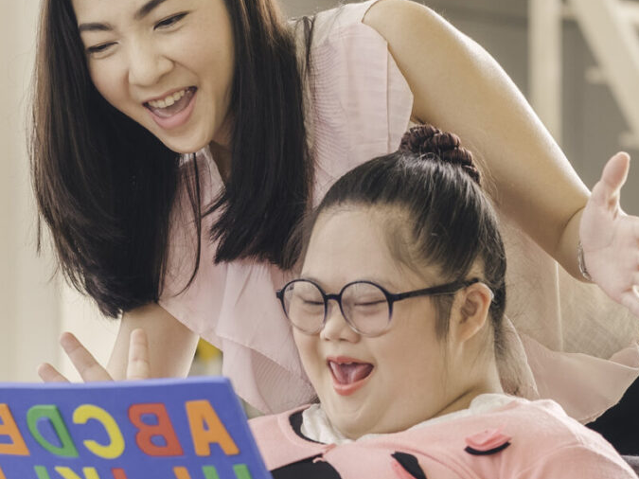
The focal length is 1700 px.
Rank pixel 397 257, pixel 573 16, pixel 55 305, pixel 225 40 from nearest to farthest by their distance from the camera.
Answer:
pixel 397 257, pixel 225 40, pixel 55 305, pixel 573 16

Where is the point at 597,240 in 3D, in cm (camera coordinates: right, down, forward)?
(28, 0, 168)

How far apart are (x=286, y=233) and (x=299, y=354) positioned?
0.49 feet

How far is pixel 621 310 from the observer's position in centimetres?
197

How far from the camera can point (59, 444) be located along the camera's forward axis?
128cm

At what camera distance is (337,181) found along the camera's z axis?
5.27 feet

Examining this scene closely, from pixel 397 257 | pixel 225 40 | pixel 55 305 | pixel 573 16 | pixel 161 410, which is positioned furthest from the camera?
pixel 573 16

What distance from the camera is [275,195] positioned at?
1809 millimetres

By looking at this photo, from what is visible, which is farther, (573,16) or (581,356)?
(573,16)

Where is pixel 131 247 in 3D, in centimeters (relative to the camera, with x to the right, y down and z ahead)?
(-21, 1, 192)

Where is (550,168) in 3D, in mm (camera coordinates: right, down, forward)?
(250, -77, 1841)

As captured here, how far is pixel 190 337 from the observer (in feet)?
6.68

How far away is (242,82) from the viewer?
182cm

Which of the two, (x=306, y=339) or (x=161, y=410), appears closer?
(x=161, y=410)

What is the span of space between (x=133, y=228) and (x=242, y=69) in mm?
238

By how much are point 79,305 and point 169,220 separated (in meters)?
1.43

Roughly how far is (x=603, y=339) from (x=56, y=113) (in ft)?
2.21

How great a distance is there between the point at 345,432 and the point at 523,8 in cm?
566

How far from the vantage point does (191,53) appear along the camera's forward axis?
1.78 m

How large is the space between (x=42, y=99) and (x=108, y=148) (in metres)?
0.09

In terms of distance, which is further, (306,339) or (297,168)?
(297,168)

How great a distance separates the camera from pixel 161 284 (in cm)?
195

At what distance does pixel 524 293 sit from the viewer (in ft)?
6.25
